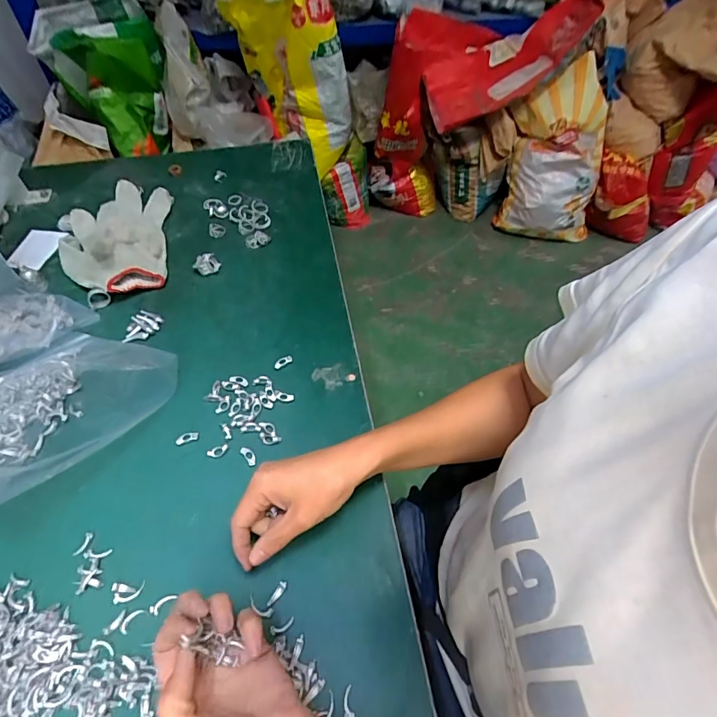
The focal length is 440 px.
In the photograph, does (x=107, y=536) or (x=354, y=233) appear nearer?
(x=107, y=536)

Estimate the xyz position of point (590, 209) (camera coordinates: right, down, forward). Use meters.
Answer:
(0.871, -0.559, 1.660)

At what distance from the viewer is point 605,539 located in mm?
210

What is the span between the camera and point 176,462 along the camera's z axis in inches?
16.75

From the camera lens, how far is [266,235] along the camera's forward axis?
1.966 feet

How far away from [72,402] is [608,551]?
489 millimetres

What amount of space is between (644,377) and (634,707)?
14.2cm

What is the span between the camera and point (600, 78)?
150.6 centimetres

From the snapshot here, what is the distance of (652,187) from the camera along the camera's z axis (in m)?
1.675

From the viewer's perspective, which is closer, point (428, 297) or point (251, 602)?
point (251, 602)

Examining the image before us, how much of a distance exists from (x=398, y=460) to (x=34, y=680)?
1.029 ft

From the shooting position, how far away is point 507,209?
5.561 ft

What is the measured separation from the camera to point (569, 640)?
206mm

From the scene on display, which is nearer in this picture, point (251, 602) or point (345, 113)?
point (251, 602)

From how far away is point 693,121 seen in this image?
5.065 feet

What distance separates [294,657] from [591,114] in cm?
182.0

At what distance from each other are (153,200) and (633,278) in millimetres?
606

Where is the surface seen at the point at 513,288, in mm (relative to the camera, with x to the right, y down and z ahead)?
(569, -257, 1618)

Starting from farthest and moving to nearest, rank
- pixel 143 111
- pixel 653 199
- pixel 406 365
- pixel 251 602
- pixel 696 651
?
pixel 653 199, pixel 143 111, pixel 406 365, pixel 251 602, pixel 696 651

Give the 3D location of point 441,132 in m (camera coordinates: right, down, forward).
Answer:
(0.285, -0.770, 1.506)

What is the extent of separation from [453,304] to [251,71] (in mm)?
1022

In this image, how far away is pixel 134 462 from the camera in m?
0.425

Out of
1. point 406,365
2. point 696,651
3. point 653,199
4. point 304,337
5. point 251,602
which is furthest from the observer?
point 653,199
